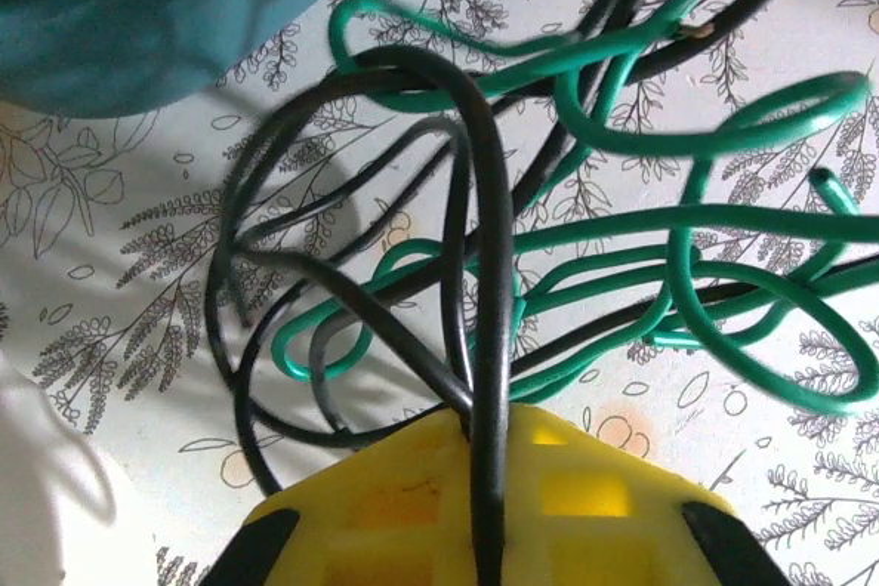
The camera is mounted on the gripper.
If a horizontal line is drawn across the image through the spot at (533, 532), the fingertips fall above it.
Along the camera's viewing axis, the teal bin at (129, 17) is 0.094 metres out.
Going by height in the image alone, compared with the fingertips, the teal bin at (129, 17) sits higher.
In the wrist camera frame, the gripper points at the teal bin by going up.
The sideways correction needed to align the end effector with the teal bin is 0.059 metres to the left.
